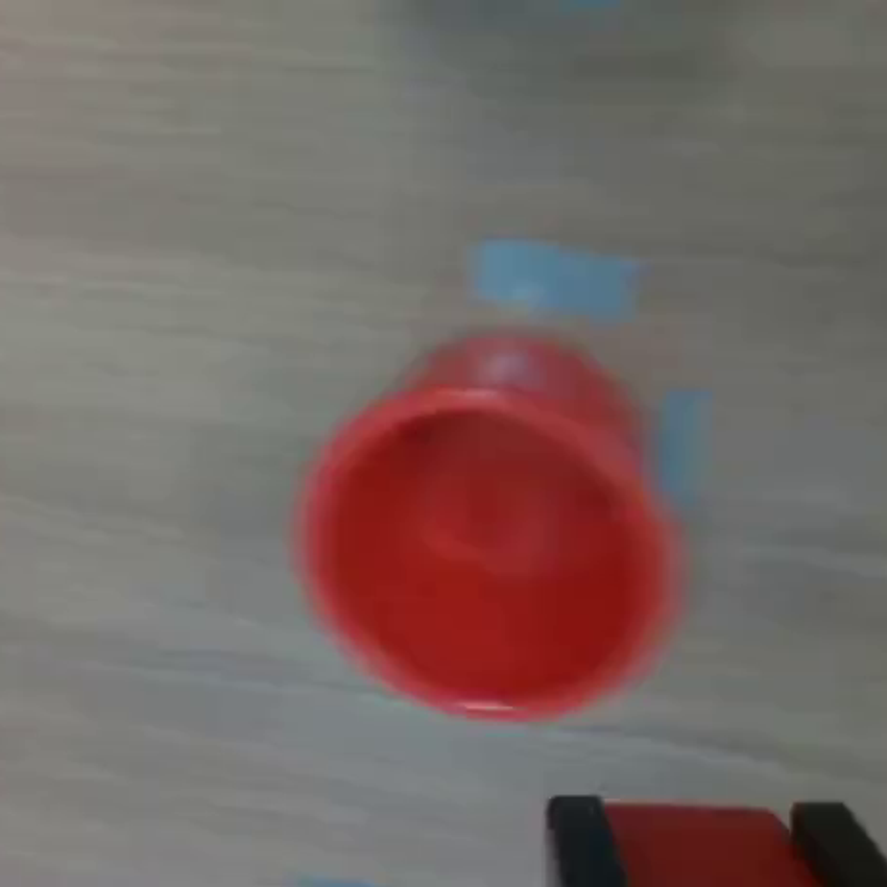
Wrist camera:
Prompt: How wide is the small blue tape scrap at (x=540, y=277) from the gripper's point of view?
Response: approximately 2.0 cm

Prompt: Checking: how far is the small blue tape scrap at (x=540, y=277) from my camera right now?
Response: approximately 33.5 cm

